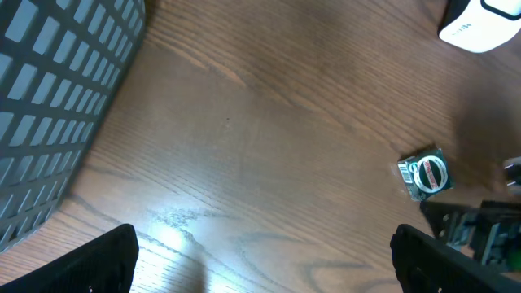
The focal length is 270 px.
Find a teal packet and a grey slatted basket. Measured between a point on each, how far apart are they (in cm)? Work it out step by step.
Teal packet: at (424, 169), depth ≈ 39.9 cm
Grey slatted basket: at (71, 40), depth ≈ 21.4 cm
Difference across the image ≈ 42.1 cm
Depth difference = 39.9 - 21.4 = 18.5 cm
Straight-line distance = √(difference across the image² + depth difference²) = √(42.1² + 18.5²) = 46.0 cm
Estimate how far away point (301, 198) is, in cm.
40.1
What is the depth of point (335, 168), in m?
0.41
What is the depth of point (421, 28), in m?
0.43
